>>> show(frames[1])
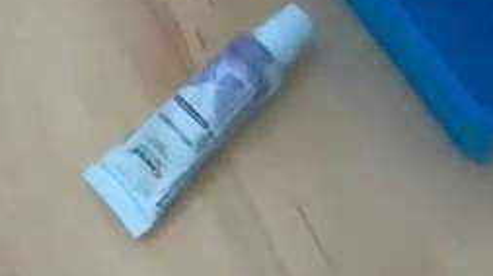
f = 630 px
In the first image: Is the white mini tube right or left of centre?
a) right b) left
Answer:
b
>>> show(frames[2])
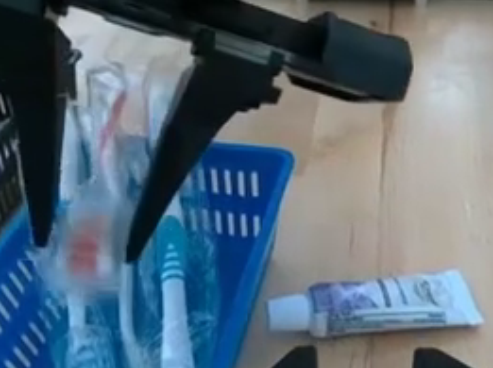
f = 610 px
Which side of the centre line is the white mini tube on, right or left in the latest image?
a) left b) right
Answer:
b
